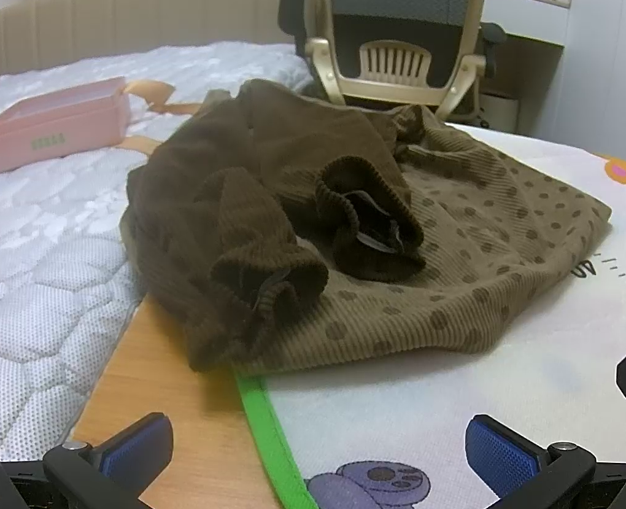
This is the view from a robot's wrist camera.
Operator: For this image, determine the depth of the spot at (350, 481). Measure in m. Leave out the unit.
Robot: 0.168
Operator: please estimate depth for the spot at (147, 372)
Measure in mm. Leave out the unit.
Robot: 217
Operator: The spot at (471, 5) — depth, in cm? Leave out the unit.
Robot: 104.6
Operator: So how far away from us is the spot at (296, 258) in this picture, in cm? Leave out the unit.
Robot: 20.3
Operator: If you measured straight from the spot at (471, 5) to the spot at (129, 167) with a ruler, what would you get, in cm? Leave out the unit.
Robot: 101.4
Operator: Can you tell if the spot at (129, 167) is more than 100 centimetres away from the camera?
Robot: no
